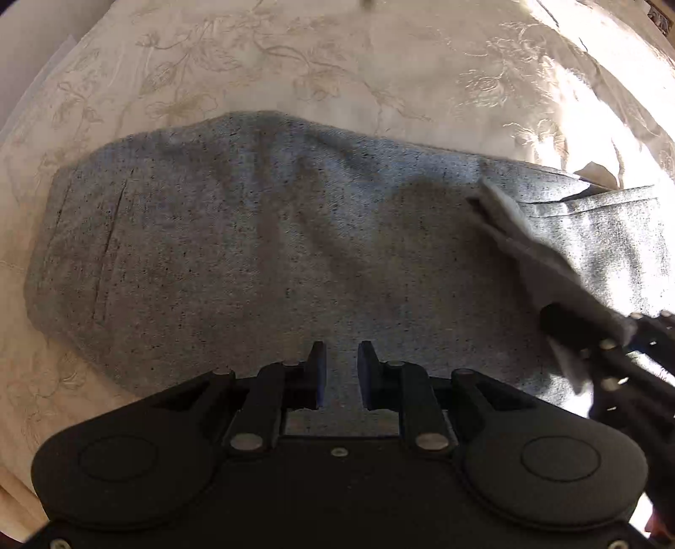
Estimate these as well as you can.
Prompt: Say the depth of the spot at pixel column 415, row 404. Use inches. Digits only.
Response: 3.0

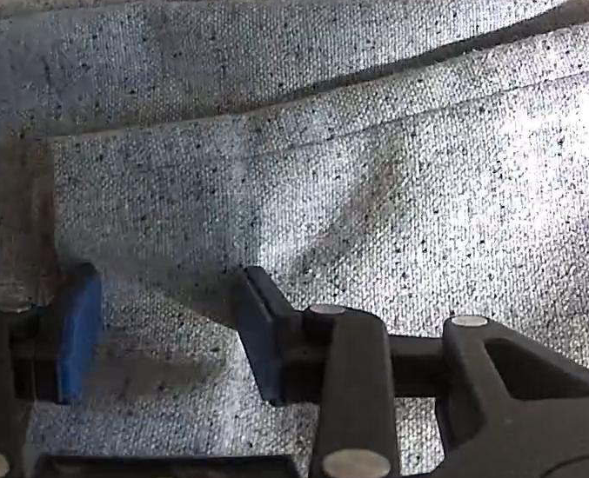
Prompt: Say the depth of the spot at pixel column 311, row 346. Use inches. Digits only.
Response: 4.0

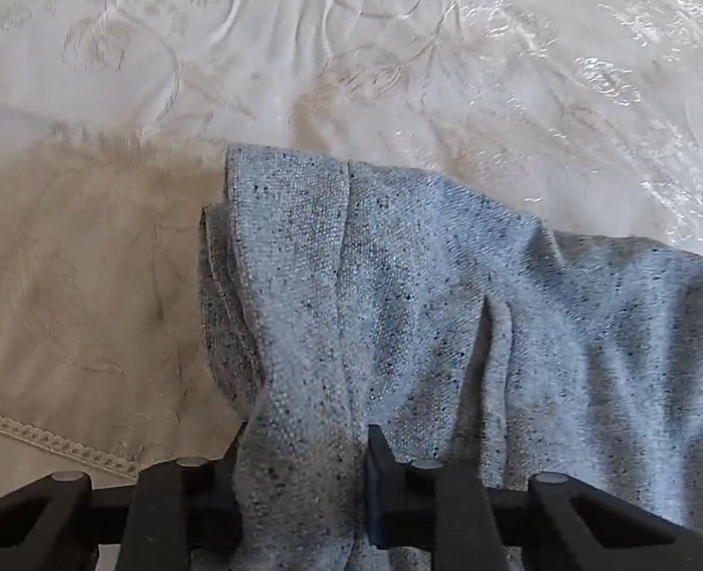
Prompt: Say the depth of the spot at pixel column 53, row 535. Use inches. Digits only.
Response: 2.7

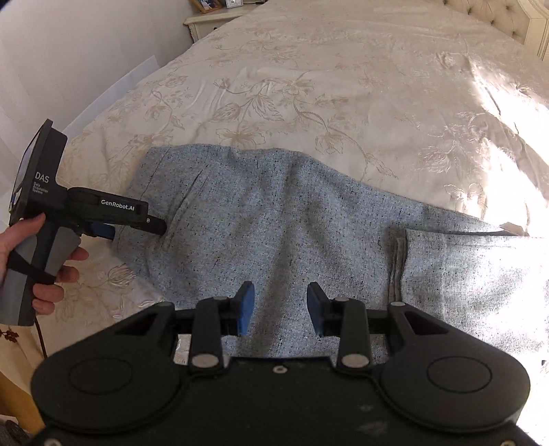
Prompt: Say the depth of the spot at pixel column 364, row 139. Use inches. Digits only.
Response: 13.3

